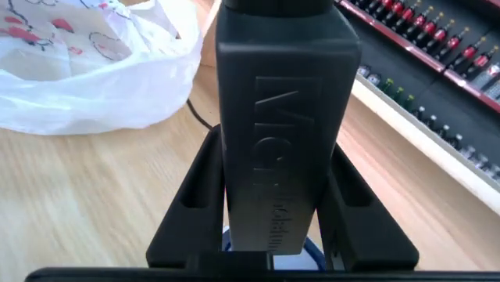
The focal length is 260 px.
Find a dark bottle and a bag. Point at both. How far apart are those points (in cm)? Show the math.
Dark bottle: at (295, 69), depth ≈ 6.0 cm
Bag: at (99, 58), depth ≈ 37.6 cm
Difference in the image plane ≈ 25.2 cm
Depth difference = 37.6 − 6.0 = 31.6 cm
Distance = √(difference in the image plane² + depth difference²) = √(25.2² + 31.6²) = 40.4 cm
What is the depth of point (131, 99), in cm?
25.4
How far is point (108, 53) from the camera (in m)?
0.396
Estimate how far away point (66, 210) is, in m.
0.196
